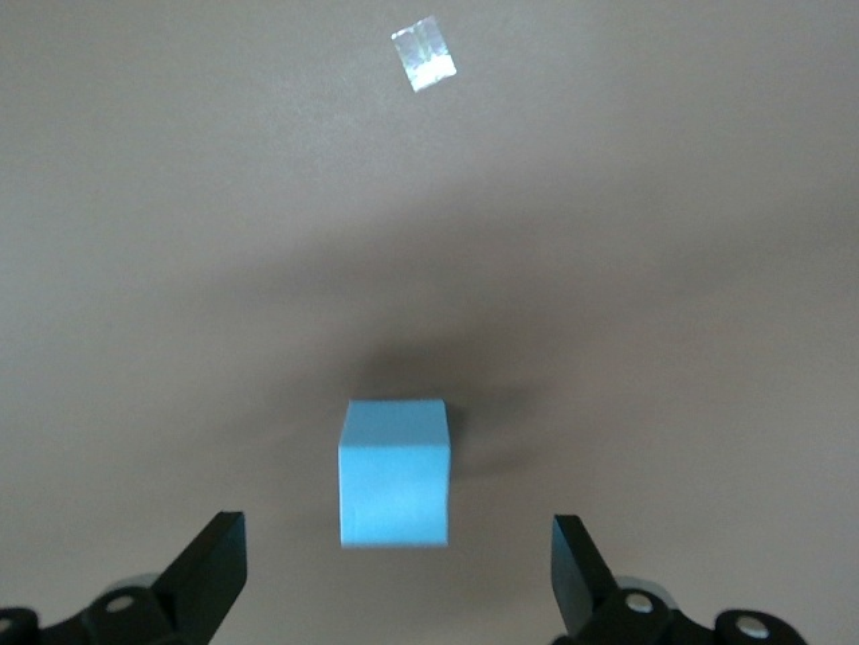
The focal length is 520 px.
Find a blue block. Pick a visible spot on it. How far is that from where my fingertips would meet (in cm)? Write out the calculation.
Where the fingertips would meet: at (401, 525), depth ≈ 16.4 cm
Blue block: at (395, 473), depth ≈ 25.9 cm
Forward = object depth - fingertip depth = 25.9 - 16.4 = 9.5 cm
Right of the fingertips ≈ -0.9 cm
Down from the fingertips ≈ 1.0 cm
Distance = √(forward² + right² + down²) = √(9.5² + (-0.9)² + 1.0²) = 9.6 cm
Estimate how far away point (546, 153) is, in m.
0.283
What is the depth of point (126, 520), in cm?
34.5
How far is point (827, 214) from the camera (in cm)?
30.1
